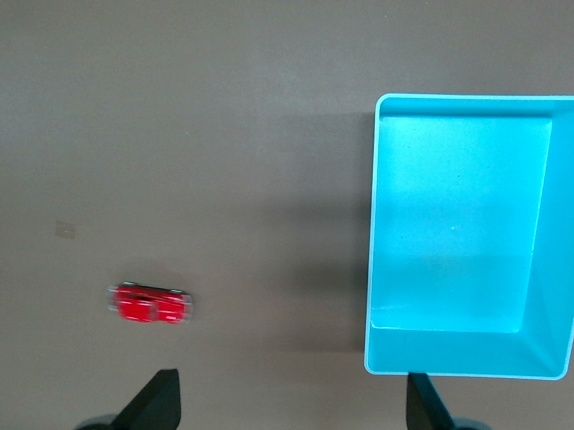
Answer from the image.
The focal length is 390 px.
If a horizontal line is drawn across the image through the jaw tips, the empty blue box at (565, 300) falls above it.
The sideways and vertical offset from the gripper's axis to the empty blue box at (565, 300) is 29.7 centimetres to the right and 4.2 centimetres down.
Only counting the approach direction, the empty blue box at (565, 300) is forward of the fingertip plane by 27.8 centimetres.
